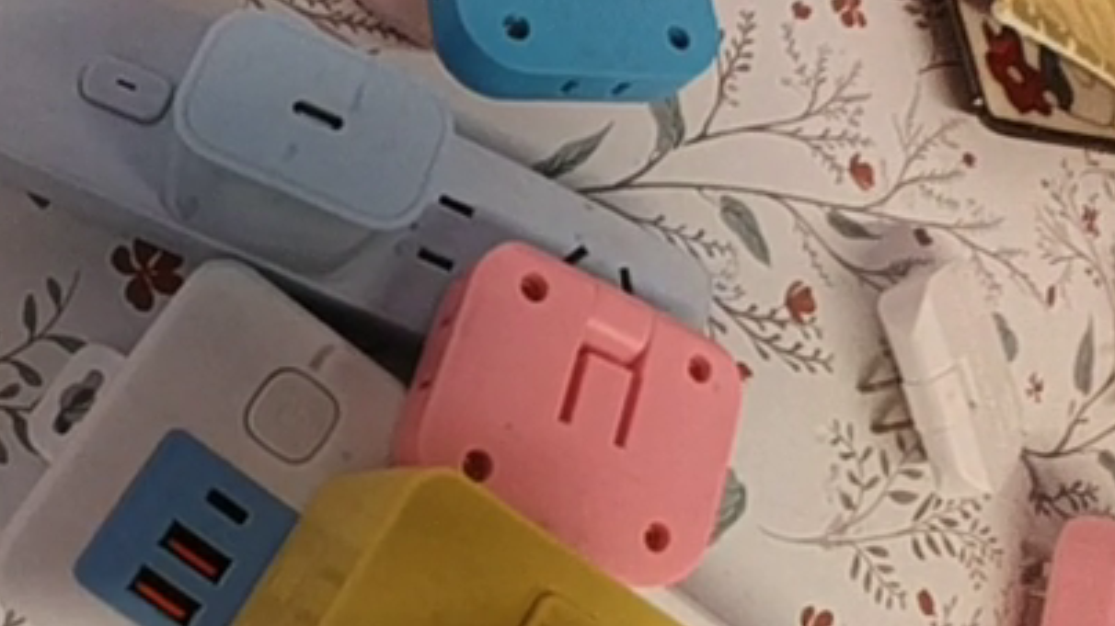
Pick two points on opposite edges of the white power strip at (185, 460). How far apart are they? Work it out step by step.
True size ≈ 7.6 cm
Edges: (42, 625), (311, 317)
Size in the image = √((311 - 42)² + (625 - 317)²) = 409 px
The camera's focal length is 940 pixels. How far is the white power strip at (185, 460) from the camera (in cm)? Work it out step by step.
Distance from the camera = focal length × true size / size in the image = 940 × 7.6 / 409 = 17.5 cm
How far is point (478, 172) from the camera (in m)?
0.194
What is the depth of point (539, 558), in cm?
12.2
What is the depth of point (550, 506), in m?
0.169
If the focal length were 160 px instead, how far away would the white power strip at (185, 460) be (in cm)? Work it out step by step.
Distance from the camera = focal length × true size / size in the image = 160 × 7.6 / 409 = 3.0 cm
